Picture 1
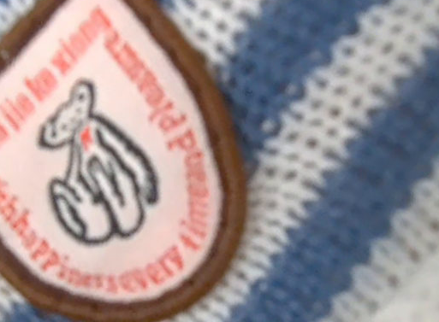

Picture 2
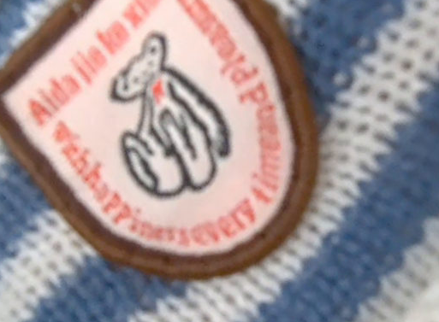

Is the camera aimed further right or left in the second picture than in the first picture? left
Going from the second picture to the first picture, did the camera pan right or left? right
